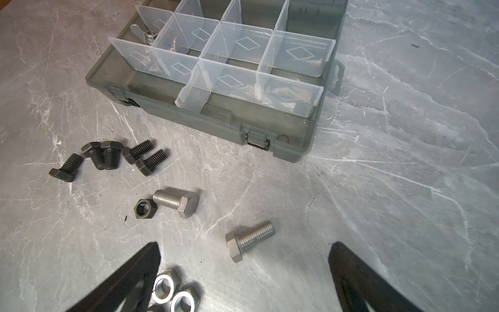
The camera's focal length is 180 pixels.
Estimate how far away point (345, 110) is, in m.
0.23
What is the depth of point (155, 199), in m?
0.20
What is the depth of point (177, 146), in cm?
23.9
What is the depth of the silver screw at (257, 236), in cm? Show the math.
Real size ≈ 5.0 cm
Opposite edges: (228, 249), (274, 230)
Apparent size = sqrt((274 - 228)^2 + (249 - 230)^2) = 50 px
Depth = focal length * real size / apparent size = 180 * 5.0 / 50 = 18.0 cm
